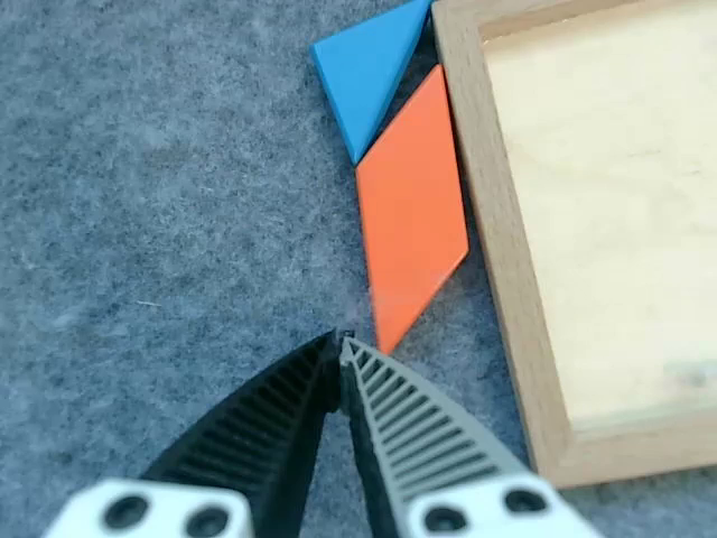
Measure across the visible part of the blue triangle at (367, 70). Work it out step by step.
Real size ~ 2.4 cm
Edges: (313, 46), (397, 84)
Size in the image = sqrt((397 - 313)**2 + (84 - 46)**2) = 92 px
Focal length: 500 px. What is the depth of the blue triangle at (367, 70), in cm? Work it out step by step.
Distance = focal length * real size / size in the image = 500 * 2.4 / 92 = 13.0 cm
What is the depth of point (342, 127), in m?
0.127
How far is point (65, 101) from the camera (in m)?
0.144
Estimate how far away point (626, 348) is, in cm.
12.2
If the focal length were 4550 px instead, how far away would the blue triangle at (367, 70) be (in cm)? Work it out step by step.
Distance = focal length * real size / size in the image = 4550 * 2.4 / 92 = 118.7 cm
